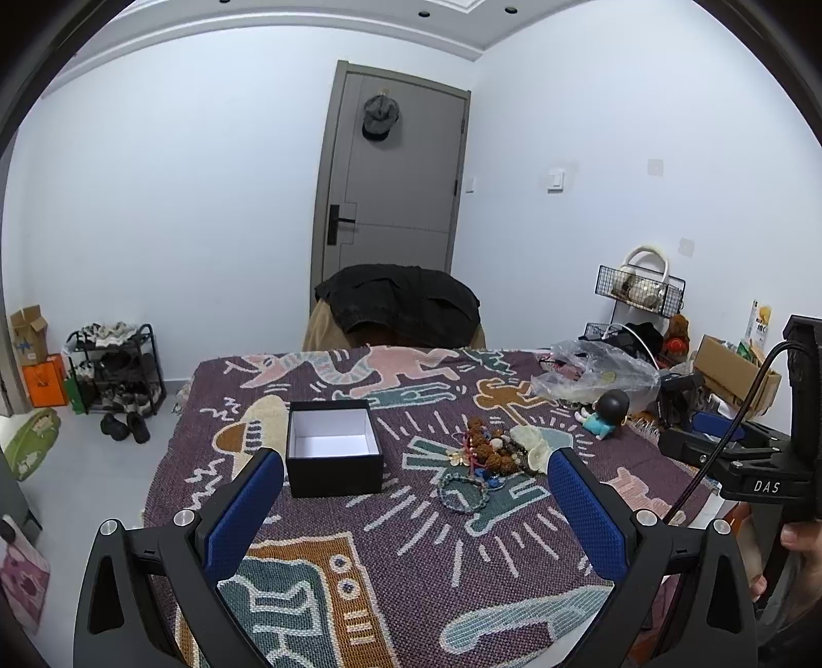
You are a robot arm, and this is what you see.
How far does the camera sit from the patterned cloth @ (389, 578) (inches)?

9.3 in.

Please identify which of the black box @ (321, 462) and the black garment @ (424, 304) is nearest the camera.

The black box.

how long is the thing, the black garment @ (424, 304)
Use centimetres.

49.4 cm.

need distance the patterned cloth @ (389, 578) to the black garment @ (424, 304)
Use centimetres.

76.3 cm.

